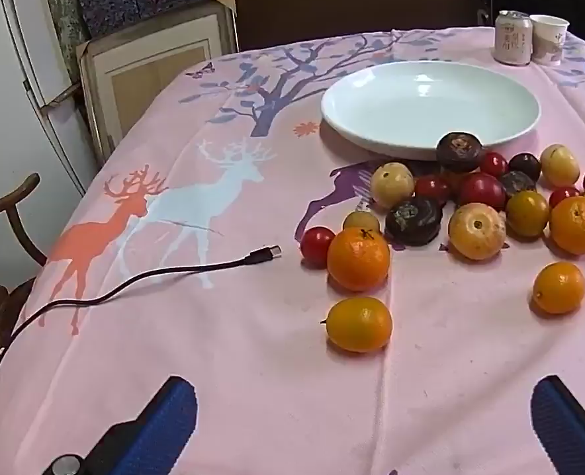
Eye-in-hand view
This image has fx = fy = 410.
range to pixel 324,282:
30 cm
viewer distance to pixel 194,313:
30 cm
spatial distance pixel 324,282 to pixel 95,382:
19 cm
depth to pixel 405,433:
20 cm
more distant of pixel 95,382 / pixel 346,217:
Pixel 346,217
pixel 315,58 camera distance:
69 cm
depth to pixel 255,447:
21 cm
